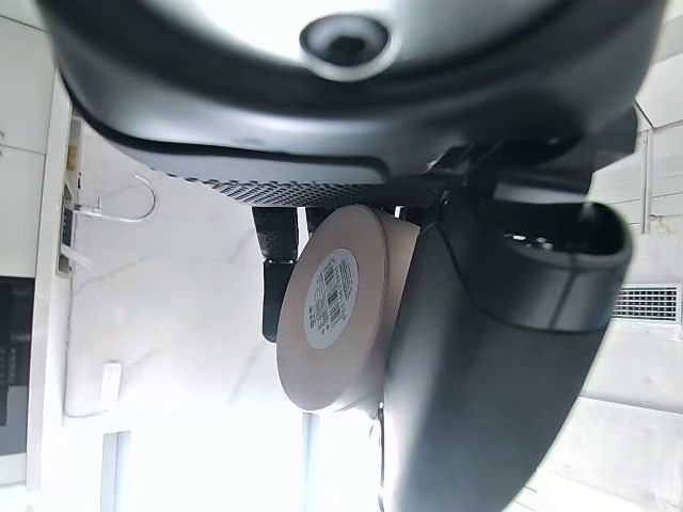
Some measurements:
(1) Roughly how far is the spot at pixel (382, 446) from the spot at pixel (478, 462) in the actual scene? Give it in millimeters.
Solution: 24
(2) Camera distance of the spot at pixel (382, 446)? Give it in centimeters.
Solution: 8.1
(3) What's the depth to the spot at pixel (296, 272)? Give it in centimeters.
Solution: 12.9
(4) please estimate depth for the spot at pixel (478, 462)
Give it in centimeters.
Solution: 6.8
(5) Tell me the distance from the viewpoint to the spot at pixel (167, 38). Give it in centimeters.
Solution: 4.2
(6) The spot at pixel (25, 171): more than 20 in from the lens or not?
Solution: yes
